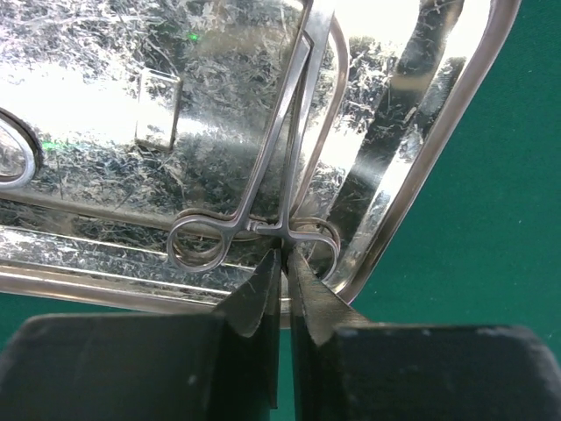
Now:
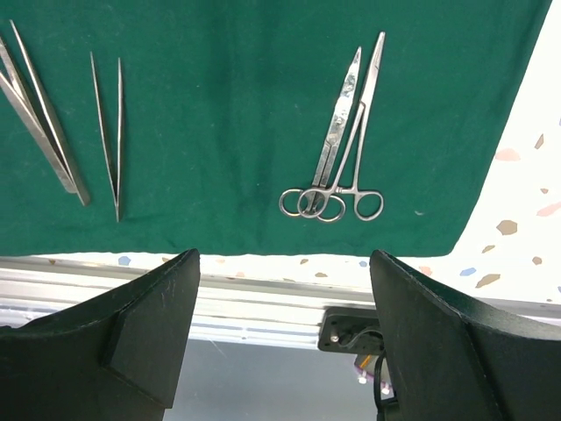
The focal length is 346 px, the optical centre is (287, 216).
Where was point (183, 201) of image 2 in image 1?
out of view
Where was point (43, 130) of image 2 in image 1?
out of view
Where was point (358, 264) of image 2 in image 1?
out of view
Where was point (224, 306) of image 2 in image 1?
out of view
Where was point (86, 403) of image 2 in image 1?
on the gripper
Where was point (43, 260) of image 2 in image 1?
out of view
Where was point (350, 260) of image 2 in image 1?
out of view
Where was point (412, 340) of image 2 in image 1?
on the gripper
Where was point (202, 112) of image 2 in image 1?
out of view
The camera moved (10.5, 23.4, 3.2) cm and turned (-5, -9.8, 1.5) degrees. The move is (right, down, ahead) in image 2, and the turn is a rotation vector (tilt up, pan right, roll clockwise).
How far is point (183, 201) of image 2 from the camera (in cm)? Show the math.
Match in image 1: out of view, so can't triangulate
Estimated depth ≈ 28.1 cm
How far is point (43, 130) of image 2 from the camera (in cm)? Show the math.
Match in image 1: out of view, so can't triangulate
Estimated depth ≈ 24.2 cm
